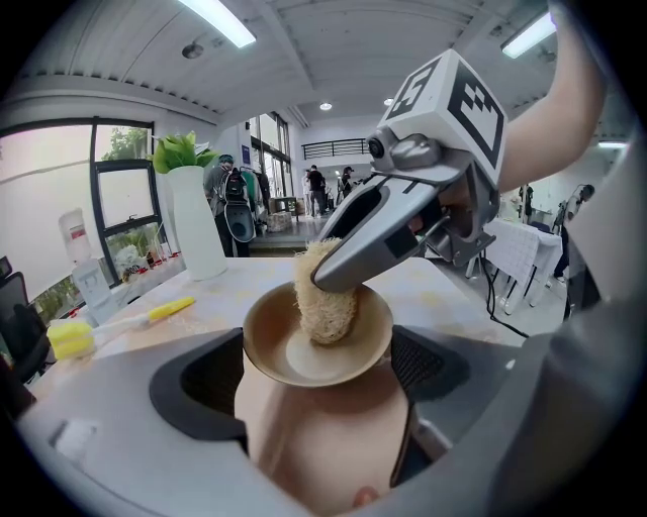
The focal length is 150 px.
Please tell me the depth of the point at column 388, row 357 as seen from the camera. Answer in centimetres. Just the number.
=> 11.8
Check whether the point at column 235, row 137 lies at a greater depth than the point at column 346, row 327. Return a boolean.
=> true
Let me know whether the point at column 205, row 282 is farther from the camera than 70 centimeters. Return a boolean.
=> false
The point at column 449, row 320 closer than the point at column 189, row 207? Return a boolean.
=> true
